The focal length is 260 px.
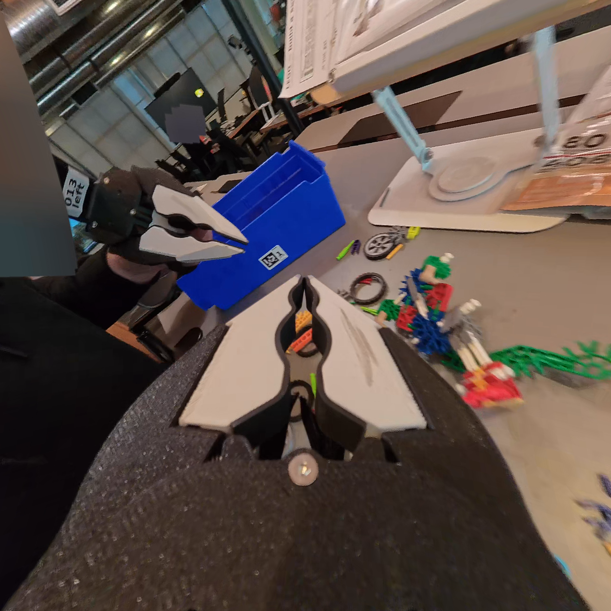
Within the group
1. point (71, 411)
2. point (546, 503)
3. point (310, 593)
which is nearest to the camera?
point (310, 593)

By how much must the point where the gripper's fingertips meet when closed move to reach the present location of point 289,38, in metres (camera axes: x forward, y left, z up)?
(0.198, 0.023, 0.350)

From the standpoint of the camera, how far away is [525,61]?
41.2cm

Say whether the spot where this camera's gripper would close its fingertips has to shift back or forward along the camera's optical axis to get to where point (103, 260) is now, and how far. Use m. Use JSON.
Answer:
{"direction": "forward", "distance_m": 0.183}

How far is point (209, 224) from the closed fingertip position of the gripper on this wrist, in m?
0.14

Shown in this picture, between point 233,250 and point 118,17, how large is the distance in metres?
6.43

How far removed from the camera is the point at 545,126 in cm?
24.8

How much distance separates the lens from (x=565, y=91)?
12.96 inches

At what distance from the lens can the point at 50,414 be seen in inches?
7.80

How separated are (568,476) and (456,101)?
22.14 inches

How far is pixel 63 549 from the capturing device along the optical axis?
0.144 feet

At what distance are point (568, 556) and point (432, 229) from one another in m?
0.29

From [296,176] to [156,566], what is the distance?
583mm

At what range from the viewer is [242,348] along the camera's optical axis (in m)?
0.09

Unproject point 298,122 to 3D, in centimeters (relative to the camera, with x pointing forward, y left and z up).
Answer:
(107.2, 2.9, 76.6)

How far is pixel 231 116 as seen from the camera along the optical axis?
16.185 ft

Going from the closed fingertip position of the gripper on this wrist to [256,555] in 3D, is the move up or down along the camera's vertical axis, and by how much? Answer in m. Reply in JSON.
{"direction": "down", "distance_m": 0.055}

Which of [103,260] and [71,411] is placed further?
[103,260]

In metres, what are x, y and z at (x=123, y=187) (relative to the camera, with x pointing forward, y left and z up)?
(0.244, 0.173, 0.113)

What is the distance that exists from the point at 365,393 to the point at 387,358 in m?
0.02

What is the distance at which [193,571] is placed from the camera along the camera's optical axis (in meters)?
0.04

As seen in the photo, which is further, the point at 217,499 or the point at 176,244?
the point at 176,244

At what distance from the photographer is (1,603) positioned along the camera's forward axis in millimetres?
151

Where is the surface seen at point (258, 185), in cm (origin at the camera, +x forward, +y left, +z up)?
(53.0, 9.6, 24.9)

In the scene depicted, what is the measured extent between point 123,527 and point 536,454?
225mm

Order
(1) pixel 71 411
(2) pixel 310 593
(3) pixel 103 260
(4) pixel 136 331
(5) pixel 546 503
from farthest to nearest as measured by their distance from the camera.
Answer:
(4) pixel 136 331 → (3) pixel 103 260 → (1) pixel 71 411 → (5) pixel 546 503 → (2) pixel 310 593

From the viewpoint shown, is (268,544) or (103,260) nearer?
(268,544)
